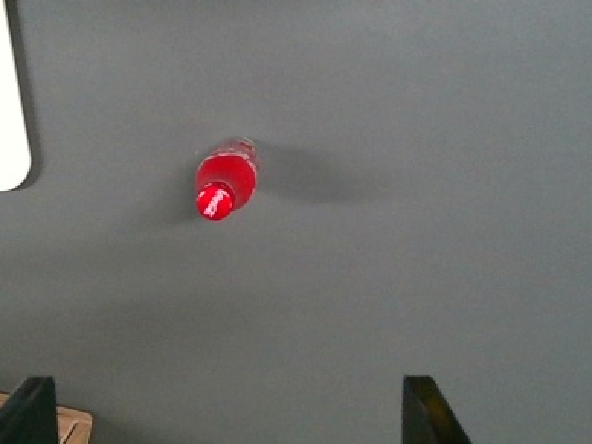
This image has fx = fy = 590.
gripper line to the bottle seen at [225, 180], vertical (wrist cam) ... 1.7cm up.
